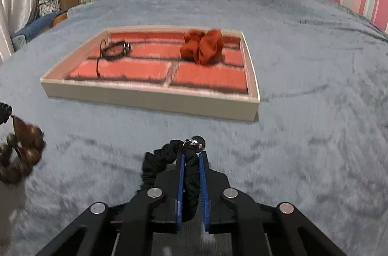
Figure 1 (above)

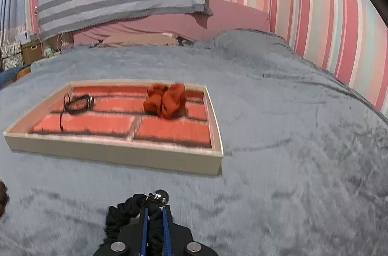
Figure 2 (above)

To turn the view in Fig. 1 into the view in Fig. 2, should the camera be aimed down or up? up
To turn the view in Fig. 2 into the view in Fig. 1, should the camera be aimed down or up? down
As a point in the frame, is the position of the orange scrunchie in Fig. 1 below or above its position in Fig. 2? above
